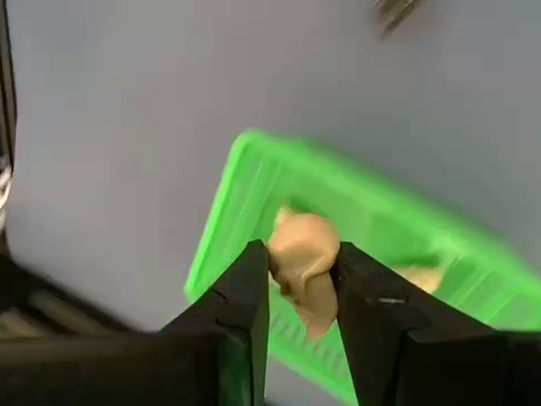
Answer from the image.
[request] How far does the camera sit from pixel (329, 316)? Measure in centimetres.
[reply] 9.8 cm
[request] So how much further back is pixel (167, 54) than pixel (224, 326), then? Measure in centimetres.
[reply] 16.4 cm
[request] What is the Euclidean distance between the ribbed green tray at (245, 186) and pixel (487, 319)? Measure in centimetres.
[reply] 13.8 cm
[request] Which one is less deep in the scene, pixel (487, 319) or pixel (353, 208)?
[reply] pixel (487, 319)
